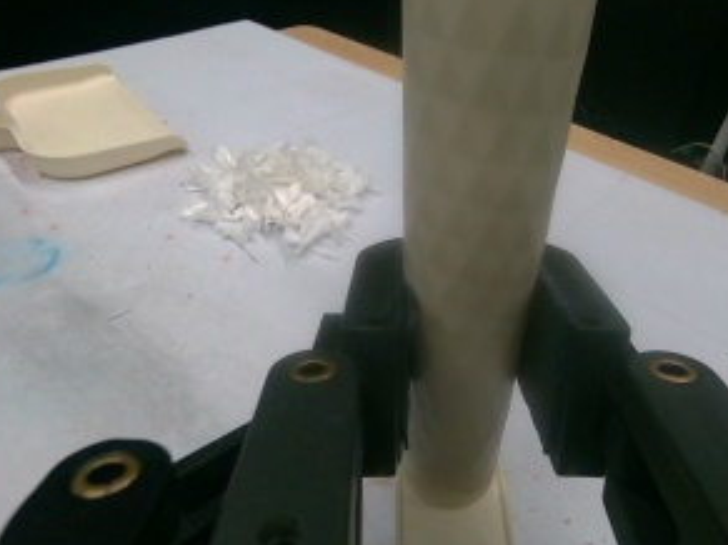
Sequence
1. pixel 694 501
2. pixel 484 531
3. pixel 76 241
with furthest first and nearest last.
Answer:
pixel 76 241, pixel 484 531, pixel 694 501

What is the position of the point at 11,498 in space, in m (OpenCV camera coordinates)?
(-0.135, 0.088, 0.224)

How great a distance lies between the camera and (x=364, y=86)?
1.828 ft

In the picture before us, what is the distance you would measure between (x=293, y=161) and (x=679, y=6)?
5.130 ft

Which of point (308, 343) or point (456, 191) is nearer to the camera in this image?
point (456, 191)

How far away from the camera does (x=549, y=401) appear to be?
80mm

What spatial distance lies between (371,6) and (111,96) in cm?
118.3

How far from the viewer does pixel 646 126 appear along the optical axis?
66.23 inches

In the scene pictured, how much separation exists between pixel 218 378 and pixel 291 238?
116 mm

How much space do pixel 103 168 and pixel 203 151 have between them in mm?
73

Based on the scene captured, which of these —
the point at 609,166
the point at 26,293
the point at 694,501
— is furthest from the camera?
the point at 609,166

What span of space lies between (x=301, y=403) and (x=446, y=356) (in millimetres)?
33

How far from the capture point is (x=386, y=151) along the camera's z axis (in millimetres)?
454

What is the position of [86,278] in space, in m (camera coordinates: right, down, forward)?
(-0.156, 0.003, 0.323)

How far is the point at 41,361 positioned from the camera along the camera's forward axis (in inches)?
10.87

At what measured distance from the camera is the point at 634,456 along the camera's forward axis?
0.068 metres

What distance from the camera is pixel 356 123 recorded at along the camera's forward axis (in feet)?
1.605

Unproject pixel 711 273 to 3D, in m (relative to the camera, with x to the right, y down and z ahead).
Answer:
(0.233, 0.001, 0.342)

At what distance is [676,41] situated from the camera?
4.905ft

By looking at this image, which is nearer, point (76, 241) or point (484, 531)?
point (484, 531)

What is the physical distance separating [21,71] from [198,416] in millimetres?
462

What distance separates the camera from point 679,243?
1.205ft

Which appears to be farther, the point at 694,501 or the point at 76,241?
the point at 76,241
